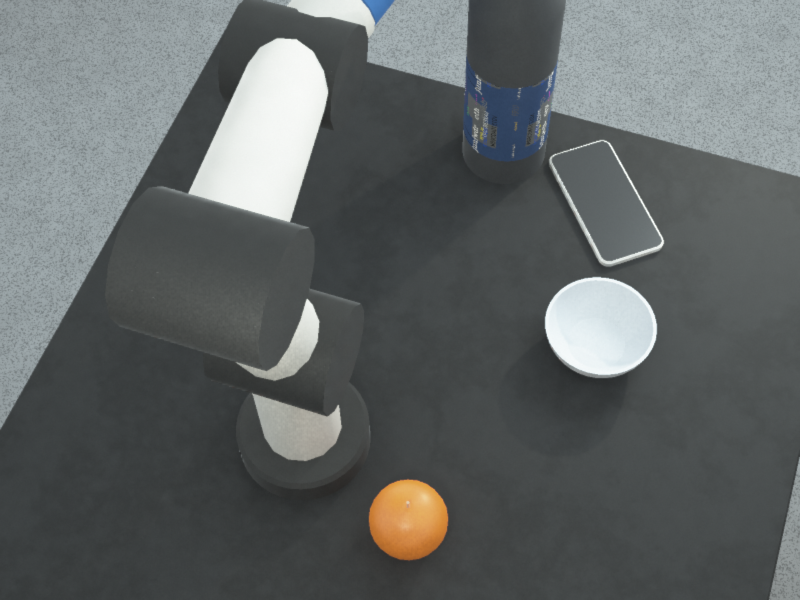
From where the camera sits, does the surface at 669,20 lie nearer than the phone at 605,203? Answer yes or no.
no
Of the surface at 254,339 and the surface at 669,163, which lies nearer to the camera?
surface at 254,339
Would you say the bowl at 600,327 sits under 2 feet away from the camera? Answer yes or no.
no
